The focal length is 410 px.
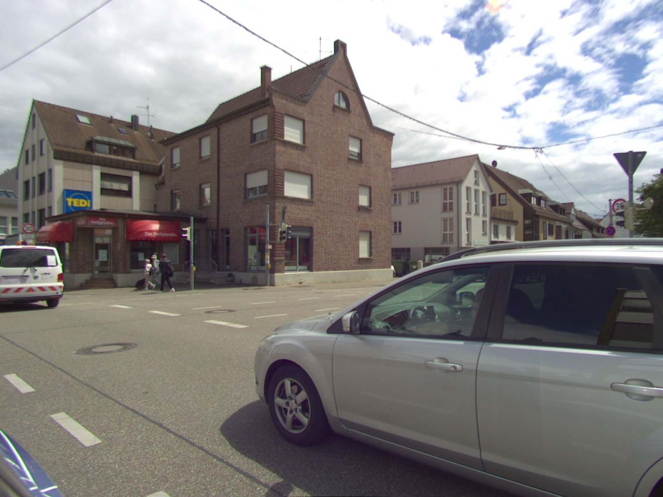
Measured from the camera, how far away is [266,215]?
22.0 m

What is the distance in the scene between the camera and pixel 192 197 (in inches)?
1077

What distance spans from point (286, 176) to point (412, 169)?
21.0 m

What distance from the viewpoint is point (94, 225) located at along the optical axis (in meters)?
21.8

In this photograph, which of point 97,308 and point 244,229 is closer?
point 97,308

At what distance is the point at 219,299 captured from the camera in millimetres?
15773

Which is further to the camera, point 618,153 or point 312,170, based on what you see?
point 312,170

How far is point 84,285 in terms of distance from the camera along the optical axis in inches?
895

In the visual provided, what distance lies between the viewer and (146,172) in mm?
39212

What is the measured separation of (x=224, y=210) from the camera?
81.3 feet

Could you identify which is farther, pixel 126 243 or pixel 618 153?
pixel 126 243

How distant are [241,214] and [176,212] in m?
7.59

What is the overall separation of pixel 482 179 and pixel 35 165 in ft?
133

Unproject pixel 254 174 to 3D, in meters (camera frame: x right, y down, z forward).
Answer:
(-4.24, -3.98, 22.98)

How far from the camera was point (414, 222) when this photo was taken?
1473 inches

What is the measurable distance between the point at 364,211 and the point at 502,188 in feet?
92.9

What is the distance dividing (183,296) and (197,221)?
942cm

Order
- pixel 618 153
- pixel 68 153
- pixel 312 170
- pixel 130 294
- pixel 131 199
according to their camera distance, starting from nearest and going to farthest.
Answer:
pixel 618 153 < pixel 130 294 < pixel 312 170 < pixel 68 153 < pixel 131 199

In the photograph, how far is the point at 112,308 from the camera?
1287cm

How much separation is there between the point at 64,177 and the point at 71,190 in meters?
1.10

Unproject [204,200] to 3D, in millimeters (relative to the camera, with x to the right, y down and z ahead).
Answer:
(-8246, -3021, 27117)

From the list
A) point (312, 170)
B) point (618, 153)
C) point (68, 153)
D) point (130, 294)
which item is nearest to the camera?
point (618, 153)

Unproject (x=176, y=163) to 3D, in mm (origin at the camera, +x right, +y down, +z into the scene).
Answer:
(-10804, -5775, 29199)
